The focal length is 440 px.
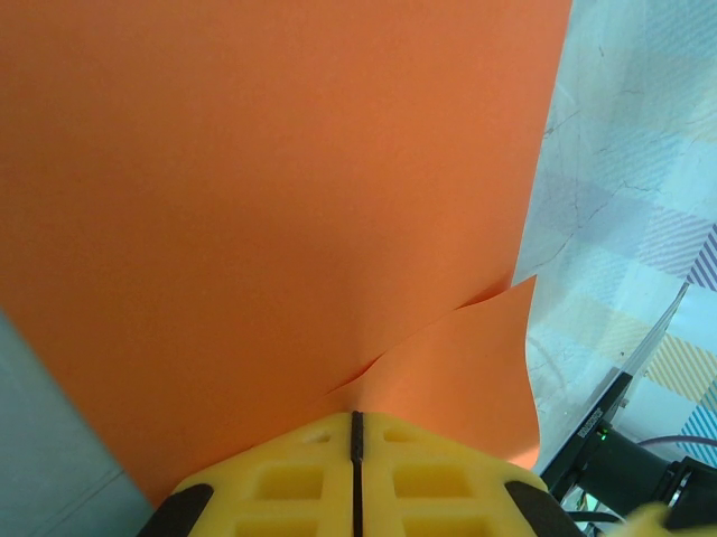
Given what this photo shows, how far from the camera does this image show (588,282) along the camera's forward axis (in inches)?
7.49

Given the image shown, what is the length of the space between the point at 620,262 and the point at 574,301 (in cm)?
5.4

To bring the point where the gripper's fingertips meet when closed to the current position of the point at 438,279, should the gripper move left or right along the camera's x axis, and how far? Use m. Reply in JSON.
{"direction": "right", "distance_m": 0.018}

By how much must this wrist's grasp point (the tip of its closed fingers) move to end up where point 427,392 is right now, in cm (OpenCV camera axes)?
(1.8, -0.4, 1.8)

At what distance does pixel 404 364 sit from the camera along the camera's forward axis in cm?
9.9

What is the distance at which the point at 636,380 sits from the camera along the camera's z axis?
0.566 meters

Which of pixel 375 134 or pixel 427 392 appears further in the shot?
pixel 427 392

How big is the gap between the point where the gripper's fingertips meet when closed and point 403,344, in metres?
0.022

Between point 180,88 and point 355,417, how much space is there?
2.52 inches

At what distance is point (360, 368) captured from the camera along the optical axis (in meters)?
0.088

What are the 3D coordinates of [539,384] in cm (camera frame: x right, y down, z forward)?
(8.9, 5.4, 20.8)

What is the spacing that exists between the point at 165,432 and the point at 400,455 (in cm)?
3.6

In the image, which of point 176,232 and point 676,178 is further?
point 676,178

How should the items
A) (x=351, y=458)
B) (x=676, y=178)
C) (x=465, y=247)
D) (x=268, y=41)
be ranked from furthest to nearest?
1. (x=676, y=178)
2. (x=465, y=247)
3. (x=351, y=458)
4. (x=268, y=41)

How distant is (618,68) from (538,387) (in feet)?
0.478

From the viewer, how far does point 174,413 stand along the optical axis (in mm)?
60

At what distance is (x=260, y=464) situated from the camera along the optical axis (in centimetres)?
6.8

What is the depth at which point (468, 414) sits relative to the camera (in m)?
0.129

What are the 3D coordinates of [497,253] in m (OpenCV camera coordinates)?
(0.037, -0.004, 0.111)

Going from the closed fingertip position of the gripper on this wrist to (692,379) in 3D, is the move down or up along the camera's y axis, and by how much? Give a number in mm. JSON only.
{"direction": "down", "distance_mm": 123}

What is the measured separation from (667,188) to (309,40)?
243 millimetres

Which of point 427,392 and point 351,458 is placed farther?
point 427,392

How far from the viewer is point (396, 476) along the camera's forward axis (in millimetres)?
68

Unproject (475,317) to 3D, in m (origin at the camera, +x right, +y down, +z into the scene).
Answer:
(0.032, 0.012, 0.112)

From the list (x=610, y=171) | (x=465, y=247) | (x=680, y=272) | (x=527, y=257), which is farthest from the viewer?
(x=680, y=272)

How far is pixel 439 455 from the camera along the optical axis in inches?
2.75

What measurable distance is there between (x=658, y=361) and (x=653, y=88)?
65.1cm
